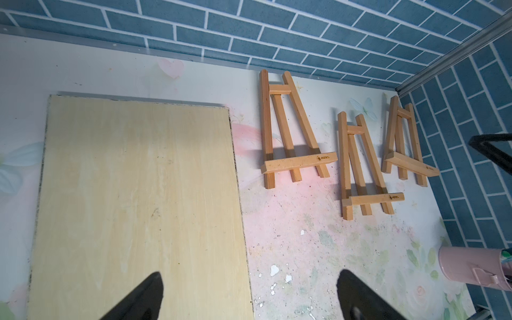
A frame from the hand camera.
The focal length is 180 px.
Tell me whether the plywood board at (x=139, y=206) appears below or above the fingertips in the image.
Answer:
Above.
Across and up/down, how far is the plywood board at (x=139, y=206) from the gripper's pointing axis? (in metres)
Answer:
0.185 metres to the left, 0.096 metres down.
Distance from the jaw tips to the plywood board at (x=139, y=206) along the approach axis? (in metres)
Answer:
0.181 metres.
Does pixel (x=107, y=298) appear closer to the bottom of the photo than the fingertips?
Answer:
Yes.
